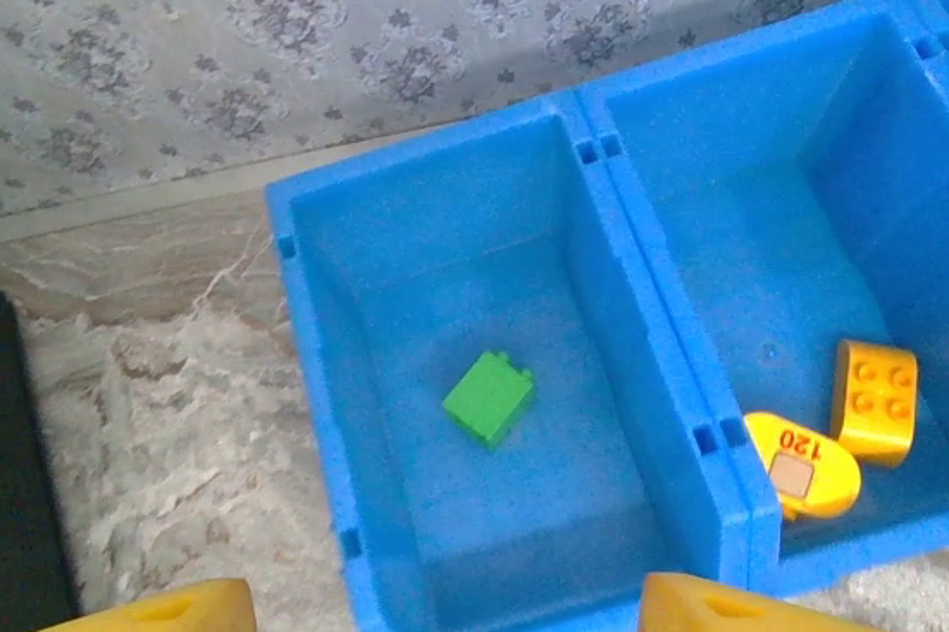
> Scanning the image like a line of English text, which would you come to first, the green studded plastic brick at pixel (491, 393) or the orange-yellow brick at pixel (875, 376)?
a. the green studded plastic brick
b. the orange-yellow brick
a. the green studded plastic brick
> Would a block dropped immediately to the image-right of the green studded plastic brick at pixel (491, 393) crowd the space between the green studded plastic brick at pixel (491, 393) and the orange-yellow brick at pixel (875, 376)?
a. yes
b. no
a. yes
